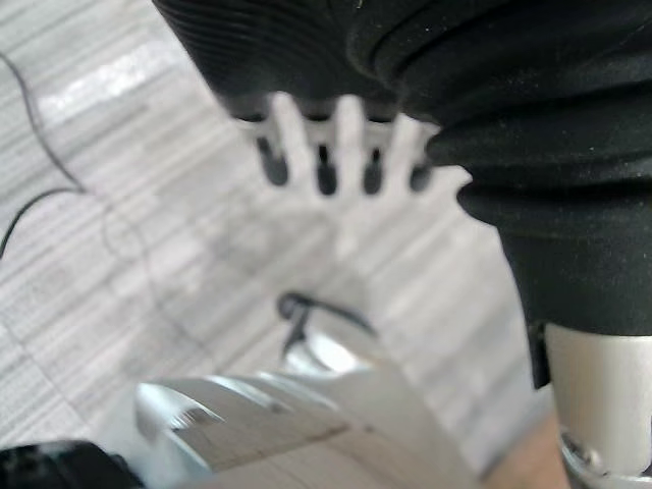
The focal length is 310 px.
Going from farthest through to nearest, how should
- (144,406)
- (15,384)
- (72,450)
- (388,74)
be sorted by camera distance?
(15,384), (144,406), (72,450), (388,74)

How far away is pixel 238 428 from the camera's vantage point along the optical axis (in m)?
0.14

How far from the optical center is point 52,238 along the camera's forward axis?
0.51 metres

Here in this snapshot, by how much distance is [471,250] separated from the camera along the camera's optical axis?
2.061ft

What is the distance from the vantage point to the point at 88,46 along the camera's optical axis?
547 millimetres

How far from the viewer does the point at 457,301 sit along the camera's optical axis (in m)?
0.61

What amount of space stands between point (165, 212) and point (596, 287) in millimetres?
597

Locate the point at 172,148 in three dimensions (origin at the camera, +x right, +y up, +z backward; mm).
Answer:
(-289, 187, -552)

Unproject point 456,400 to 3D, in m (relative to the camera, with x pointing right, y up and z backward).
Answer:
(0.233, -0.281, -0.591)

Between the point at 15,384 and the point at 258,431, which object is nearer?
the point at 258,431

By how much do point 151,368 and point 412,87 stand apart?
1.953 feet

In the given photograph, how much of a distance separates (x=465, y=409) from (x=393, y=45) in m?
0.68

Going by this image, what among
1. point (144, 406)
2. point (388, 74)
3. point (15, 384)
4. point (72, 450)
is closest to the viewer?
point (388, 74)

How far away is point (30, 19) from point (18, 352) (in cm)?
57.8

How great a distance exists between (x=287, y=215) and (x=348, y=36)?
20.48 inches

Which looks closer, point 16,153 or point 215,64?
point 215,64

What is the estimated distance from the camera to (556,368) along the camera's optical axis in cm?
7.3

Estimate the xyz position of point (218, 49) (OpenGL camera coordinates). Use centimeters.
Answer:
(-2.8, 5.0, -7.6)

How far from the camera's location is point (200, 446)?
4.70 inches

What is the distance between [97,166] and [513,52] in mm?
661

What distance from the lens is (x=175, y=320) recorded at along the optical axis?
1.727 ft

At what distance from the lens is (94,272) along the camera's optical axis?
1.684 feet
